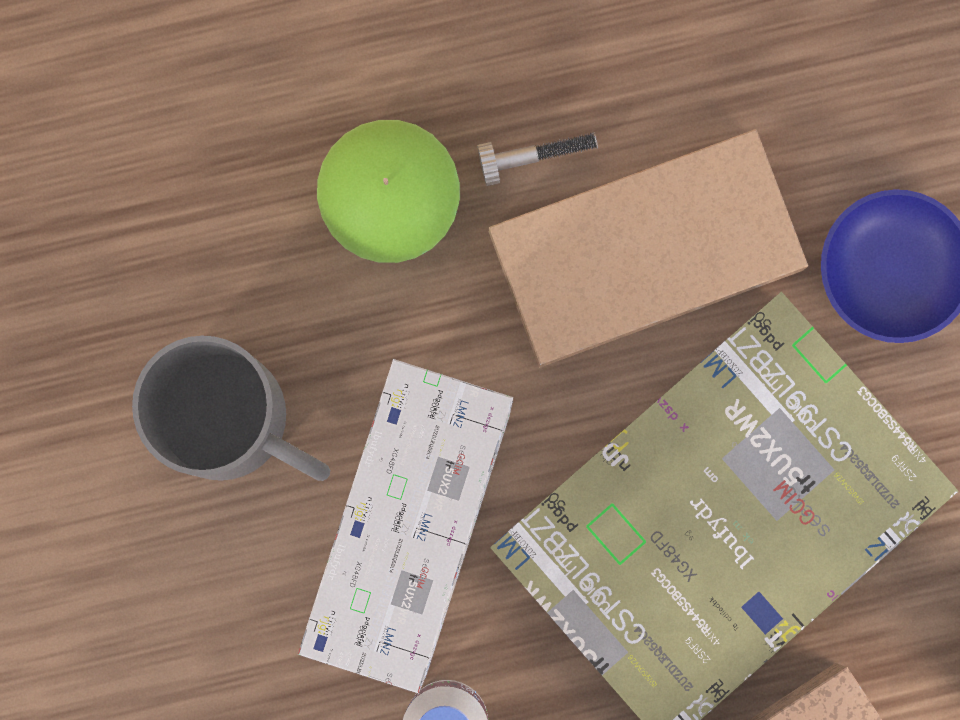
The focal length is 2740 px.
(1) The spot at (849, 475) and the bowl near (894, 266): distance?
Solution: 0.12 m.
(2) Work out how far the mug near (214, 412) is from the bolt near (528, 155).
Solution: 0.23 m.
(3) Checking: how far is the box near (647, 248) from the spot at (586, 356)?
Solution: 0.07 m.
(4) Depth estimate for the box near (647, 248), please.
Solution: 1.52 m.
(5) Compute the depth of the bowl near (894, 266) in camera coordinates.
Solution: 1.55 m.
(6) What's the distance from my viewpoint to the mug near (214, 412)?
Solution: 1.54 m.
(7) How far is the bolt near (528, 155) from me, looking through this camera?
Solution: 1.54 m.
